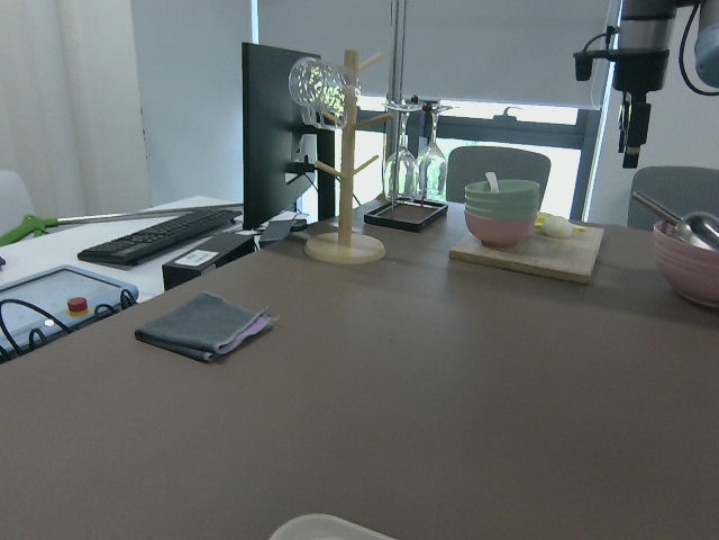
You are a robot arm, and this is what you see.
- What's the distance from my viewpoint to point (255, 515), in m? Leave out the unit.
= 0.384
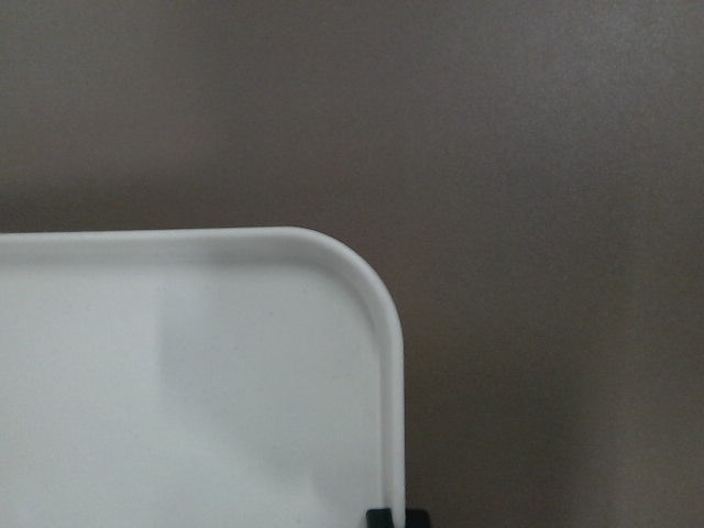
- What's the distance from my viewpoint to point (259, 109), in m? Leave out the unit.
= 0.220
